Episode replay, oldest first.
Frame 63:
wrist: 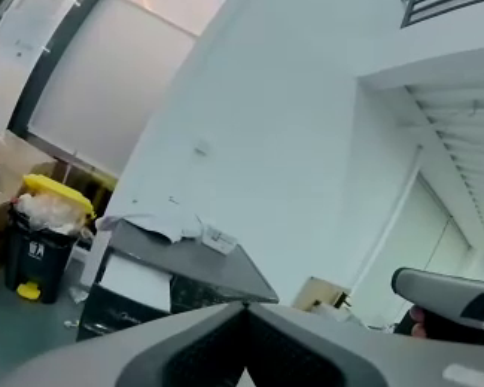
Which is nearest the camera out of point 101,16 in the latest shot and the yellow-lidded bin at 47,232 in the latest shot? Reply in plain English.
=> The nearer one is the yellow-lidded bin at 47,232 in the latest shot.
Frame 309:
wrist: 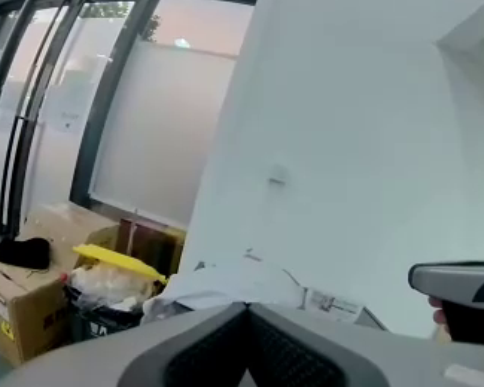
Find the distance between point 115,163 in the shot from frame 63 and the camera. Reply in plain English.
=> It's roughly 1.52 metres from the lens.
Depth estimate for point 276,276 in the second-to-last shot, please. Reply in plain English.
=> I'd say 1.75 metres.
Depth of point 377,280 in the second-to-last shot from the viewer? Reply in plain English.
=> 2.39 metres from the camera.
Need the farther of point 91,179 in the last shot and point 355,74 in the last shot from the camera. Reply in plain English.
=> Point 91,179 in the last shot is the farther one.
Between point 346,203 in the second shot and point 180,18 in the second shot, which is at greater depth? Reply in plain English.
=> Point 180,18 in the second shot, it's more distant.
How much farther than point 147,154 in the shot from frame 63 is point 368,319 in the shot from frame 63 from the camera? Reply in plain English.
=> I'd say 1.27 metres.
